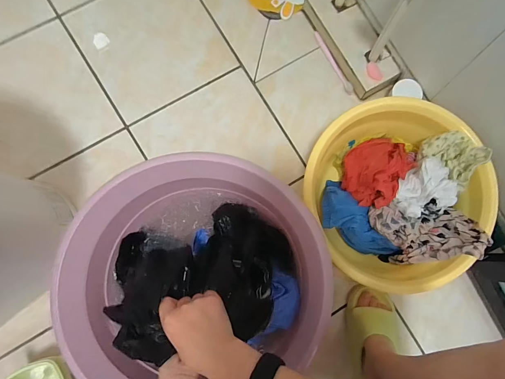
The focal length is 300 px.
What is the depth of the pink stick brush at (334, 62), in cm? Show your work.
Opposite edges: (315, 30), (352, 95)
Real size across the line of sight ≈ 18.4 cm
Size in the image = √((352 - 315)² + (95 - 30)²) = 75 px
Depth = focal length · real size / size in the image = 300 · 18.4 / 75 = 73.6 cm
